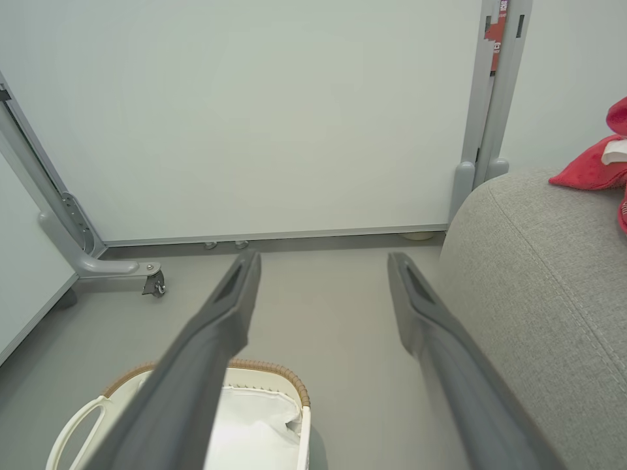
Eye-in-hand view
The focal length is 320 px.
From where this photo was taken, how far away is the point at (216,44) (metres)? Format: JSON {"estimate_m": 0.587}
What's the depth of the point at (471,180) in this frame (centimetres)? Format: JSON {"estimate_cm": 69.2}
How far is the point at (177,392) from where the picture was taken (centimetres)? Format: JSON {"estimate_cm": 6.3}
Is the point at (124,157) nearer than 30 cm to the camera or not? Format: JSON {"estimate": false}
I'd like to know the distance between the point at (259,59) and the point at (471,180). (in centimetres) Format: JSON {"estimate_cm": 50.0}
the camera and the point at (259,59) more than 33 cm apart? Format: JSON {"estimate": true}
